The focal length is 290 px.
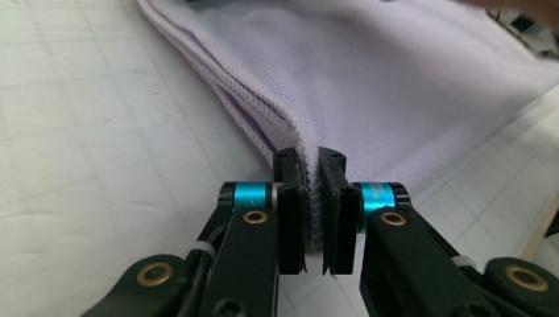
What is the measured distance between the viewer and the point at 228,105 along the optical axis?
0.123 metres

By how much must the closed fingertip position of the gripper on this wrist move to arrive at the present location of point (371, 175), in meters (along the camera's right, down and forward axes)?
(0.035, 0.001, 0.025)

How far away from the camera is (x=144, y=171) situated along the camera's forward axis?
10.7 cm

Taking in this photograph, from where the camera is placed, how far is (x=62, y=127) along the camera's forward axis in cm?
10.5

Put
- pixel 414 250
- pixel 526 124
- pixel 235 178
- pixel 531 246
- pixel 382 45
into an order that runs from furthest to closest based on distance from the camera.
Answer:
pixel 526 124 > pixel 382 45 > pixel 531 246 > pixel 235 178 > pixel 414 250

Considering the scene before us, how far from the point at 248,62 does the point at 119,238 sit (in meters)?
0.097

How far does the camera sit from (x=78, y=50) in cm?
12.7

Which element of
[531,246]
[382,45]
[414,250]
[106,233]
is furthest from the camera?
[382,45]

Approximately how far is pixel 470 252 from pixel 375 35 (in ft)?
0.540

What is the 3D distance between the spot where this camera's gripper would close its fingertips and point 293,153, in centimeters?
2.1

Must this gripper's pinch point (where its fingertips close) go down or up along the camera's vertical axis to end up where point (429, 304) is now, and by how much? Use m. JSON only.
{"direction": "down", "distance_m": 0.017}

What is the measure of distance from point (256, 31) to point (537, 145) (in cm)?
24.8

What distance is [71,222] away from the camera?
0.294 ft

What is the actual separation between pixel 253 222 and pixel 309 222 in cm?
2.5

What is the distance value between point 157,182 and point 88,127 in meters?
0.035

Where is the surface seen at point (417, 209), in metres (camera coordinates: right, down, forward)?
(0.069, 0.026, 0.144)

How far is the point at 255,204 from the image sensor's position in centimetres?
7.9

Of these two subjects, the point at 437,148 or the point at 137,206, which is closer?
the point at 137,206

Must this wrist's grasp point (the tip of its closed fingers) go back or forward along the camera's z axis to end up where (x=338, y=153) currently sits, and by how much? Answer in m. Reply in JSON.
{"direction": "back", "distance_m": 0.018}

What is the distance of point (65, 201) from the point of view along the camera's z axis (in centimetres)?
9.2

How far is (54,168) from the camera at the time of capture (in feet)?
0.317

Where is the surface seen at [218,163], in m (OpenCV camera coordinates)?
(-0.026, 0.002, 0.120)

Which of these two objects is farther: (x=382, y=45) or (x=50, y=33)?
(x=382, y=45)

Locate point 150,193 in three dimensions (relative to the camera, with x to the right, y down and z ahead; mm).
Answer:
(-47, 13, 104)

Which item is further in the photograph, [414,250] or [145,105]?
[145,105]

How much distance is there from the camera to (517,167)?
0.208 m

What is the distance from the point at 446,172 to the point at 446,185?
0.036 feet
